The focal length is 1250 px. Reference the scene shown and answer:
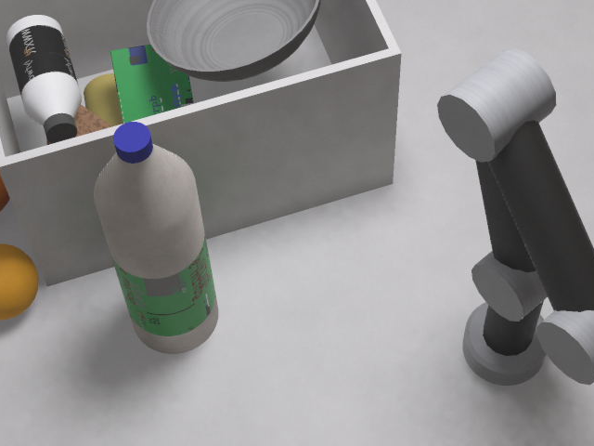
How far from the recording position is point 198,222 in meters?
1.09

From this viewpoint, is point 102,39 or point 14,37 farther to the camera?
point 102,39

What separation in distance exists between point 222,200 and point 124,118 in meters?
0.13

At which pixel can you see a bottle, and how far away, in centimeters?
(45, 75), 120.1 centimeters

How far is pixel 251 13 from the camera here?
1280 millimetres

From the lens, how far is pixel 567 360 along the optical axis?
988 mm

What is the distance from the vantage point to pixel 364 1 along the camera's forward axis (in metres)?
1.20

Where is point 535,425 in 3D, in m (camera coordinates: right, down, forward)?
(0.228, 0.192, 1.195)

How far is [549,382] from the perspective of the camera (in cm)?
121.7

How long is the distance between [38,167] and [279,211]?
11.46 inches

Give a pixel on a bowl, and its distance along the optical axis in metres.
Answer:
(228, 34), 1.269 metres

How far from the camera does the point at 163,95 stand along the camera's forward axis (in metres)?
1.26

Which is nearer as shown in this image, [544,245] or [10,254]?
[544,245]

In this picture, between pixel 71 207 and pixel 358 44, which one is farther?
pixel 358 44

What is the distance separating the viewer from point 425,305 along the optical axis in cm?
126.5

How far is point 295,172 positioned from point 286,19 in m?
0.15

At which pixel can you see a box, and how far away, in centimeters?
(148,84), 126.3 centimeters

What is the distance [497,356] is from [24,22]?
0.57 m

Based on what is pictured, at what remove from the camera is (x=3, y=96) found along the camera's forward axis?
1.36 m

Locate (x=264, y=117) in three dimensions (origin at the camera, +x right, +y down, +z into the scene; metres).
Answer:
(-0.031, -0.098, 1.168)
